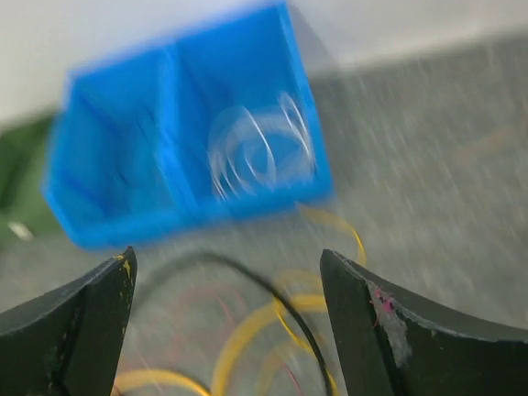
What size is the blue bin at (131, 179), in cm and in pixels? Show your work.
True size ≈ 29.9 cm
Edge pixels: (46, 172), (311, 95)
Apparent size = √((311 - 46)² + (172 - 95)²) = 276 px
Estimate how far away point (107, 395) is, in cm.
11.4
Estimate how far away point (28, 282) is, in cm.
48.1
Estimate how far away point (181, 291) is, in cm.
40.3
